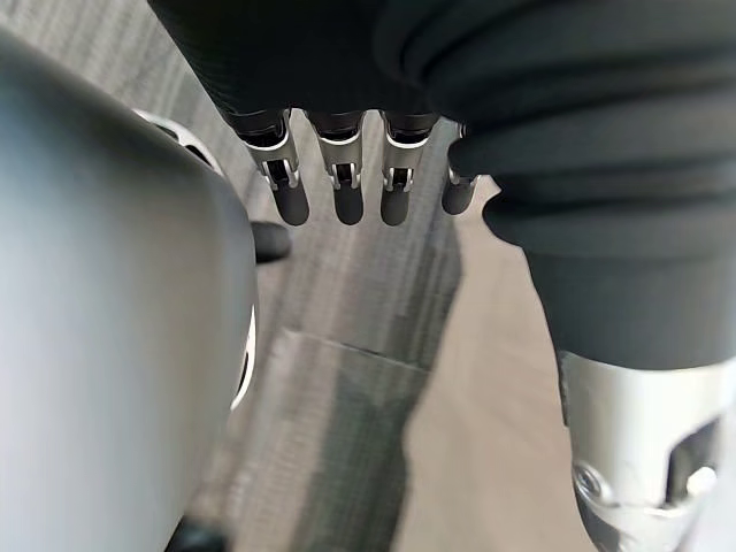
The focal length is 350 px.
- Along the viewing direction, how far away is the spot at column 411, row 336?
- 57.4 cm from the camera.
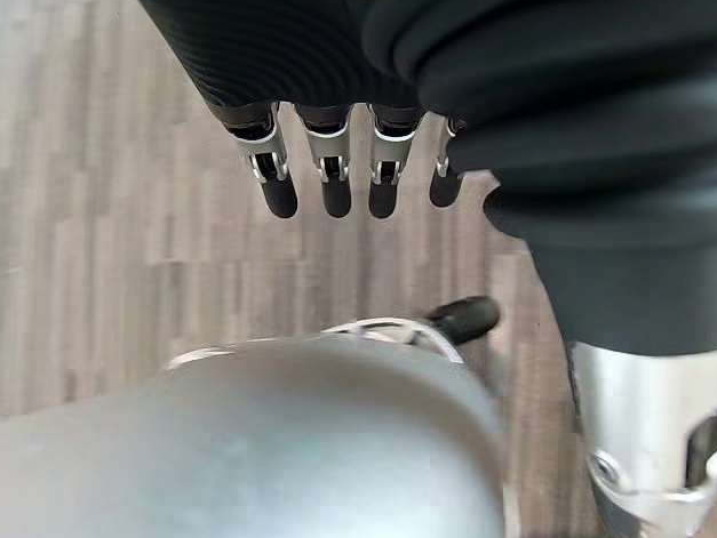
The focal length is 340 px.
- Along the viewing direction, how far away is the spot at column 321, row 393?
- 15.2 cm from the camera.
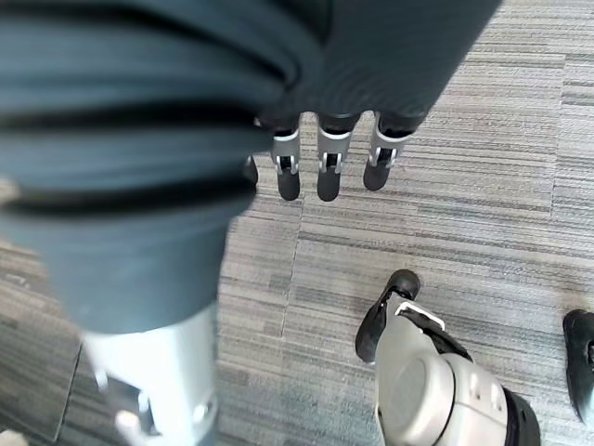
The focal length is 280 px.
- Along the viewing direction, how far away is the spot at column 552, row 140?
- 49.7 cm from the camera.
